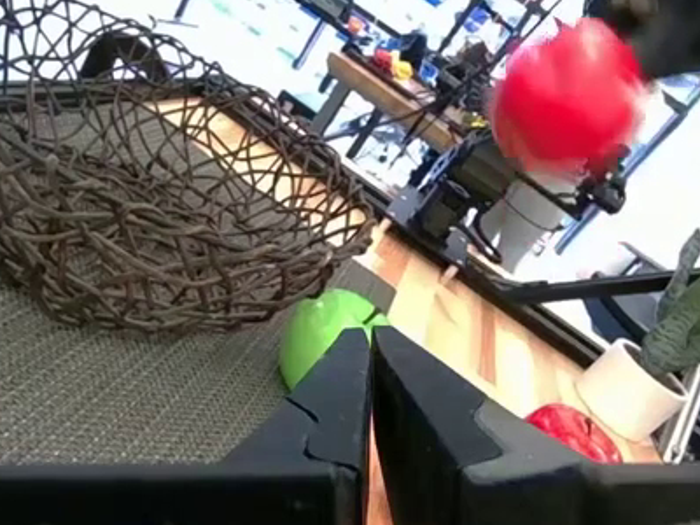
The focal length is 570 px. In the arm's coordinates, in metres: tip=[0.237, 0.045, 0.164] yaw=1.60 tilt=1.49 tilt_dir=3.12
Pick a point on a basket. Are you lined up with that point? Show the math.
Basket: at (132, 184)
Spot straight below the gripper: below the picture
Error right in the picture ~ -0.093 m
Error up in the picture ~ 0.366 m
Picture right, in the arm's axes = (cos(yaw), sin(yaw)) = (cos(1.60), sin(1.60)) = (-0.029, 1.000)
Picture up, in the arm's axes = (-sin(yaw), cos(yaw)) = (-1.000, -0.029)
Move = error right * picture right + error up * picture up = -0.093 * (-0.029, 1.000) + 0.366 * (-1.000, -0.029) = (-0.363, -0.104) m
Goal = tip + move = (0.237, 0.045) + (-0.363, -0.104) = (-0.126, -0.059) m
Distance to move = sqrt((-0.363)**2 + (-0.104)**2) = 0.378 m
Lined up (within 0.02 m)? 0.378 >= 0.02, so no
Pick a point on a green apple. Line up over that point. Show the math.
Green apple: at (331, 312)
Spot straight below the gripper: below the picture
Error right in the picture ~ 0.066 m
Error up in the picture ~ 0.220 m
Picture right, in the arm's axes = (cos(yaw), sin(yaw)) = (cos(1.60), sin(1.60)) = (-0.029, 1.000)
Picture up, in the arm's axes = (-sin(yaw), cos(yaw)) = (-1.000, -0.029)
Move = error right * picture right + error up * picture up = 0.066 * (-0.029, 1.000) + 0.220 * (-1.000, -0.029) = (-0.222, 0.060) m
Goal = tip + move = (0.237, 0.045) + (-0.222, 0.060) = (0.015, 0.105) m
Distance to move = sqrt((-0.222)**2 + 0.060**2) = 0.230 m
Lined up before the move (within 0.02 m)? 0.230 >= 0.02, so no
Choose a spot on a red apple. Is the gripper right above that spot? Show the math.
Red apple: at (580, 431)
Spot straight below the gripper: below the picture
Error right in the picture ~ 0.276 m
Error up in the picture ~ 0.224 m
Picture right, in the arm's axes = (cos(yaw), sin(yaw)) = (cos(1.60), sin(1.60)) = (-0.029, 1.000)
Picture up, in the arm's axes = (-sin(yaw), cos(yaw)) = (-1.000, -0.029)
Move = error right * picture right + error up * picture up = 0.276 * (-0.029, 1.000) + 0.224 * (-1.000, -0.029) = (-0.232, 0.270) m
Goal = tip + move = (0.237, 0.045) + (-0.232, 0.270) = (0.005, 0.315) m
Distance to move = sqrt((-0.232)**2 + 0.270**2) = 0.356 m
Lined up (within 0.02 m)? 0.356 >= 0.02, so no
